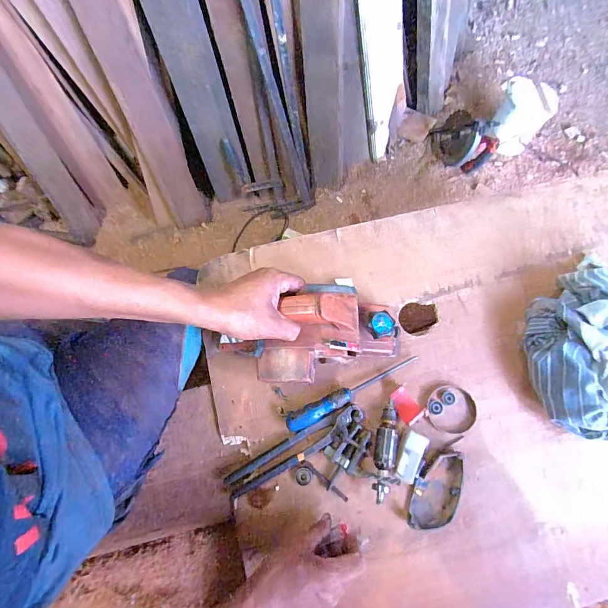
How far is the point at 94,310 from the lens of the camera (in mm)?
370

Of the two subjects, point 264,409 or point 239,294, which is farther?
point 264,409

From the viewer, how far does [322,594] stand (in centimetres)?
42.1

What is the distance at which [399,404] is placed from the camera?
56.9 cm

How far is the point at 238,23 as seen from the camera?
3.935 feet

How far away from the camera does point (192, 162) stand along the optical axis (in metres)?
1.404

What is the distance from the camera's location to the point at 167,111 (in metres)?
1.285

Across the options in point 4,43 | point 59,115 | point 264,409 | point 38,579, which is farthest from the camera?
point 59,115

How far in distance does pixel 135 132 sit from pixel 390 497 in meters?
1.397

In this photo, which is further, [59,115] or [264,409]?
[59,115]

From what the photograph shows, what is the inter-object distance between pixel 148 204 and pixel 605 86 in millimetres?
2037

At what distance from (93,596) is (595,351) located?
0.868 metres

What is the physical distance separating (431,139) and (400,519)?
4.562ft

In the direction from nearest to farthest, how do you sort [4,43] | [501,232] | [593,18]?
[501,232] → [4,43] → [593,18]

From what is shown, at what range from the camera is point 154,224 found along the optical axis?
4.898 ft

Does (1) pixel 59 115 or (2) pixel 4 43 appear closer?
(2) pixel 4 43

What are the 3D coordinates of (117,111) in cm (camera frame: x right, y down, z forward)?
(-64.1, -66.0, 125.7)

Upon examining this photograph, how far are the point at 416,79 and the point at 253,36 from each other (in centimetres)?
71.3

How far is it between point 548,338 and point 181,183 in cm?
133.8

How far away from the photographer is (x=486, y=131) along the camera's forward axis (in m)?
1.339

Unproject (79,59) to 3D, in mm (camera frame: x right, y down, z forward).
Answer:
(-694, -756, 1129)

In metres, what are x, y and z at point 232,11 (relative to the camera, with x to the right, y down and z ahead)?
(-0.229, -0.932, 1.165)

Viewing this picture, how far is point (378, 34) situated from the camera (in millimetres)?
1152
